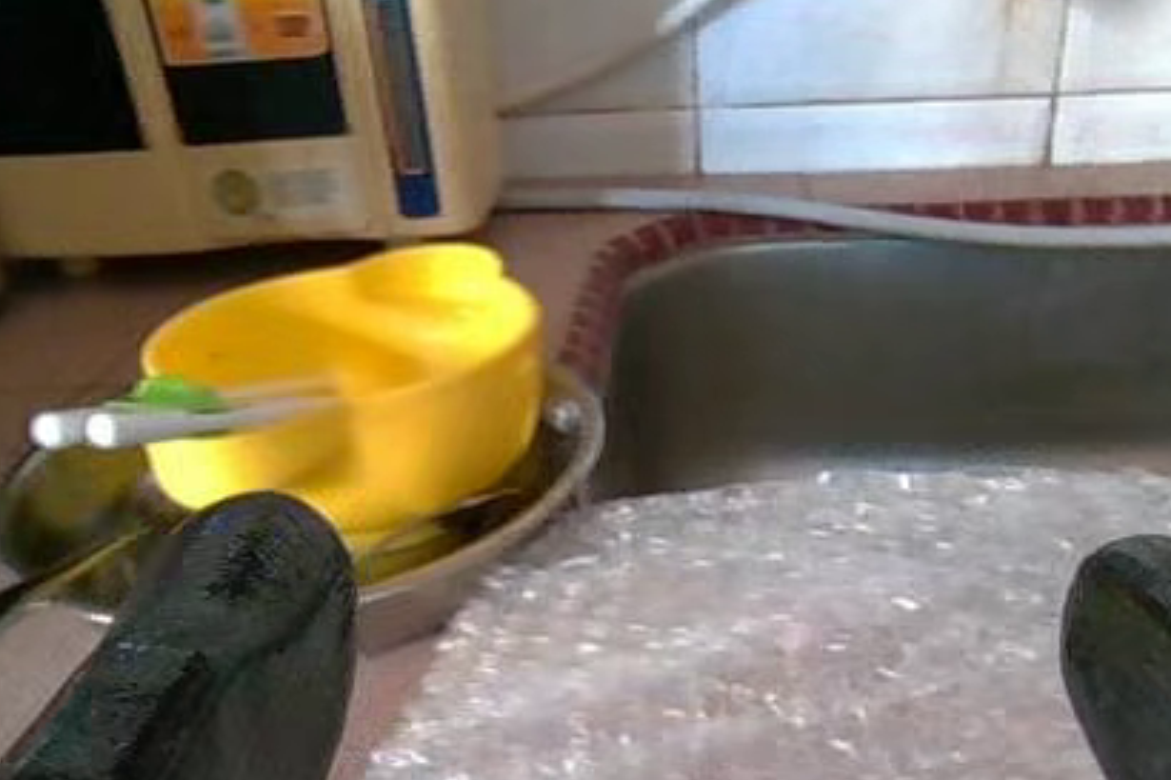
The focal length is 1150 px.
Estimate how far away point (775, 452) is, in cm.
62.2
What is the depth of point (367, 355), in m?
0.373
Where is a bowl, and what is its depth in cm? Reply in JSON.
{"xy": [421, 335], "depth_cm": 37.6}
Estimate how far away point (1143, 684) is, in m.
0.092
